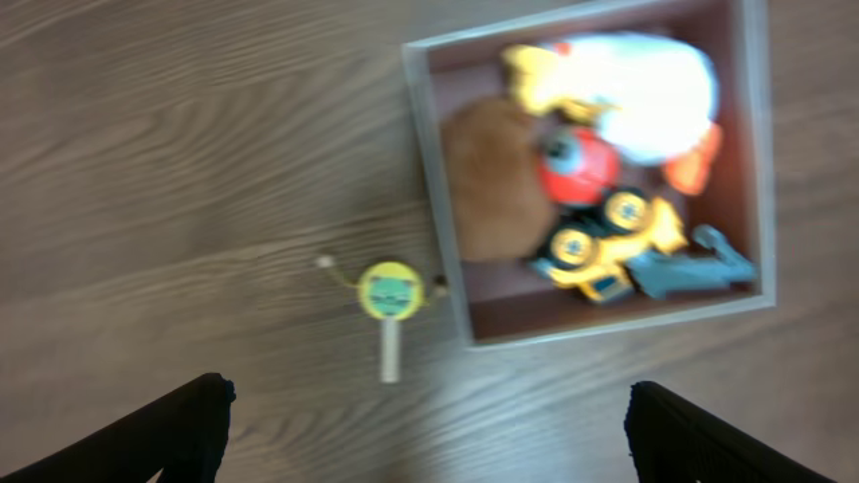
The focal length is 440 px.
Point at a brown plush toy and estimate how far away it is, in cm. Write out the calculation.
Location: (505, 212)
Edges: (486, 98), (512, 258)
Span in pixels = sqrt((512 - 486)^2 + (258 - 98)^2) = 162 px
Actual span: about 10.7 cm
Depth = focal length * actual span / span in pixels = 440 * 10.7 / 162 = 29.1 cm
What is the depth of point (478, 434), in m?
0.395
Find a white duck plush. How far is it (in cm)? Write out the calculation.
Location: (627, 81)
Edges: (543, 44), (720, 136)
Span in pixels = sqrt((720 - 543)^2 + (136 - 44)^2) = 199 px
Actual span: about 12.9 cm
Depth = focal length * actual span / span in pixels = 440 * 12.9 / 199 = 28.5 cm
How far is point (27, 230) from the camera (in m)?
0.374
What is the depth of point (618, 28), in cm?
28.3
